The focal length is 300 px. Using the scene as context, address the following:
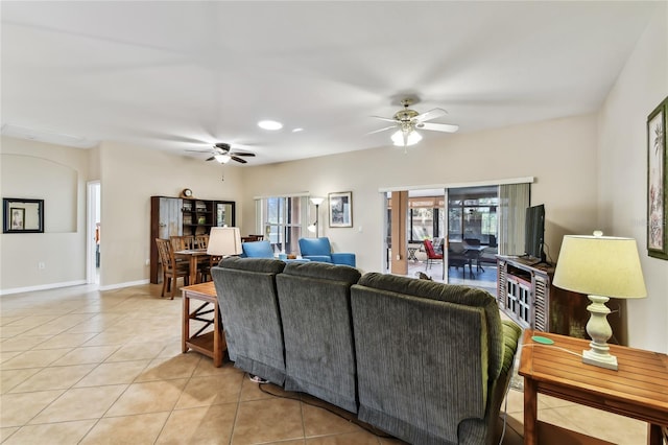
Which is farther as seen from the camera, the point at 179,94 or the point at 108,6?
the point at 179,94

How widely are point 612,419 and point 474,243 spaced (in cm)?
346

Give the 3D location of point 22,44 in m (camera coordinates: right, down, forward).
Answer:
(-2.42, -1.38, 2.34)

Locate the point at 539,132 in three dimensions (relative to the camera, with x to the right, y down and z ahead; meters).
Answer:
(2.82, -1.24, 4.13)

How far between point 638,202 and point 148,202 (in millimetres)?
6980

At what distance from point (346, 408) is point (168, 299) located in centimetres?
396

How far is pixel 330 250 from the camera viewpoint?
19.8 ft

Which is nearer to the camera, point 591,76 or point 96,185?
point 591,76

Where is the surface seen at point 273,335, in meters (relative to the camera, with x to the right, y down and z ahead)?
(-0.42, 0.80, 2.11)

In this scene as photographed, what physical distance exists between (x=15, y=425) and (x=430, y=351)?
252cm

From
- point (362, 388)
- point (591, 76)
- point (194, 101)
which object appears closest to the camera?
point (362, 388)

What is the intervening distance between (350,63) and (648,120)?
2.22 meters

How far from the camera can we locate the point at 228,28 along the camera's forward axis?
2160 mm

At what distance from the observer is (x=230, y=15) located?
2.02 m

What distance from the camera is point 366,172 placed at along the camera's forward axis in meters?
5.72

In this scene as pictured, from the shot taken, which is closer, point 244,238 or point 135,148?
point 135,148

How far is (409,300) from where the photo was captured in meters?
1.46

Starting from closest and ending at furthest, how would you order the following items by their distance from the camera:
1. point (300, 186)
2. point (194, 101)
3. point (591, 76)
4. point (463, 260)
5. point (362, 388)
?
1. point (362, 388)
2. point (591, 76)
3. point (194, 101)
4. point (463, 260)
5. point (300, 186)

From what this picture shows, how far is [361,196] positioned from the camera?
5.79m

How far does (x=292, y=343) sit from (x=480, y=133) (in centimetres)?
420

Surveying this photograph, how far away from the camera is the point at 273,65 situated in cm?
264

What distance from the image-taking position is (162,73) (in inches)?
110

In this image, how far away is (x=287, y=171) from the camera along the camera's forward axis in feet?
22.6
